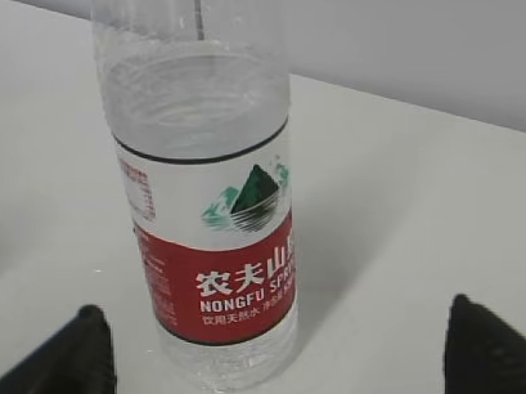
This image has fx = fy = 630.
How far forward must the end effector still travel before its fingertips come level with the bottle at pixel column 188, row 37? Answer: 9.4 centimetres in the pointing direction.
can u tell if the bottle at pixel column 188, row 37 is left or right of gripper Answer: Left, I think.
